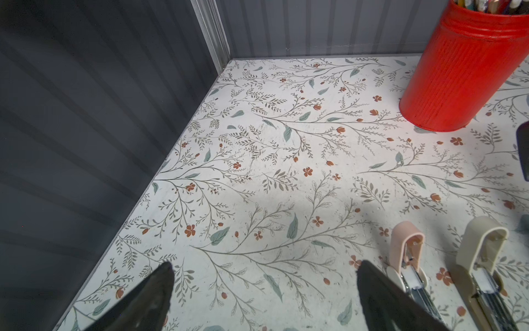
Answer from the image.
- planar TCP move to the red cup seen at (463, 72): Right: 25.9 cm, up: 8.1 cm
- the red cup seen at (463, 72) offset from the gripper tips along pointing direction: 19.9 cm
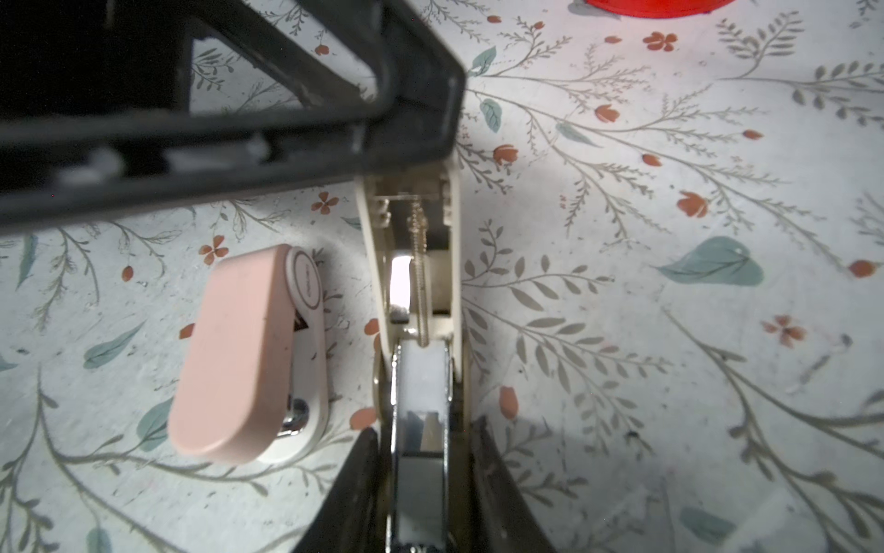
- planar TCP move to the stapler seen at (240, 354): Left: 4.9 cm, up: 3.0 cm
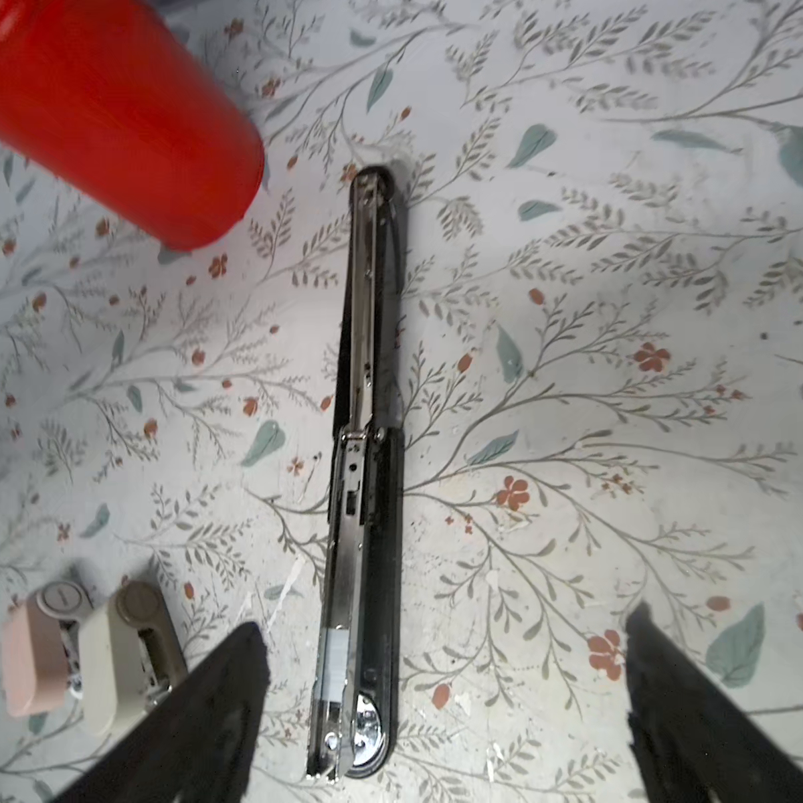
- planar TCP move to the red cup seen at (106, 118): Left: 17.0 cm, up: 10.0 cm
